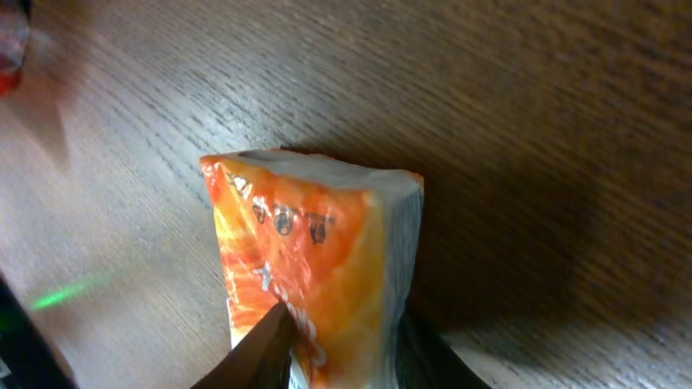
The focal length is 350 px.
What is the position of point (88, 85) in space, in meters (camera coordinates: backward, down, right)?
(-0.164, -0.051, -0.120)

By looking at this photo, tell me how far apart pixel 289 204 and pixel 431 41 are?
0.154ft

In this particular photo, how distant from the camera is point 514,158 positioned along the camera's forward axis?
73 millimetres

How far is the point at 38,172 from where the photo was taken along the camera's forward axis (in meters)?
0.229

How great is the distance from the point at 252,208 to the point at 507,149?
58 mm

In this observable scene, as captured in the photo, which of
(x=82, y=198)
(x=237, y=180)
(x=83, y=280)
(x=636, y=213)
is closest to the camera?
(x=636, y=213)

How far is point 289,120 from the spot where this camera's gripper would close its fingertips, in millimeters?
59

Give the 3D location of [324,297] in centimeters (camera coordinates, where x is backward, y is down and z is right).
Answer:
(-7.5, 2.2, -0.4)

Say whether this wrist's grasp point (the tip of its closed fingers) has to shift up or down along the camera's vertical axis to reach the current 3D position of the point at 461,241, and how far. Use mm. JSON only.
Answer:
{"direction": "up", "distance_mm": 23}

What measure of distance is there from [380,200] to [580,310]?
49mm

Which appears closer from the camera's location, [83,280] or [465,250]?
[465,250]

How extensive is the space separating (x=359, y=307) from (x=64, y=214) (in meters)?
0.235

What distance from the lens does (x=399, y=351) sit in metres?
0.086

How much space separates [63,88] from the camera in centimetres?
17.9

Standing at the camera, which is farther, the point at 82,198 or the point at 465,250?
the point at 82,198

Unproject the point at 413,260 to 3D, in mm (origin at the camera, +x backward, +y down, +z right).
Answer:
(-89, 17, 18)

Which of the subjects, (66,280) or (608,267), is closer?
(608,267)

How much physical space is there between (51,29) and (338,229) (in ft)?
0.637

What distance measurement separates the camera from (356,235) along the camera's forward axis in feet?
0.226

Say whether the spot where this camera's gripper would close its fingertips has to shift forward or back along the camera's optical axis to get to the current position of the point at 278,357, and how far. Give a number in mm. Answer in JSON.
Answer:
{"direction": "back", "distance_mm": 19}

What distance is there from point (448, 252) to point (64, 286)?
29.7 cm

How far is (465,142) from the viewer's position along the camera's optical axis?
78mm

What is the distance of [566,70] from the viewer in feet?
0.212

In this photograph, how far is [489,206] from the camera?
78 millimetres

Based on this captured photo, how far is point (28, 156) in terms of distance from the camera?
9.08 inches

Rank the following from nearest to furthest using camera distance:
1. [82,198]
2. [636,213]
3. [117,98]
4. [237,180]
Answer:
[636,213] → [237,180] → [117,98] → [82,198]

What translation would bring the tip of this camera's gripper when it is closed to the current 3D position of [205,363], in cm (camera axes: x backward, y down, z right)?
(-7.4, 4.8, -6.6)
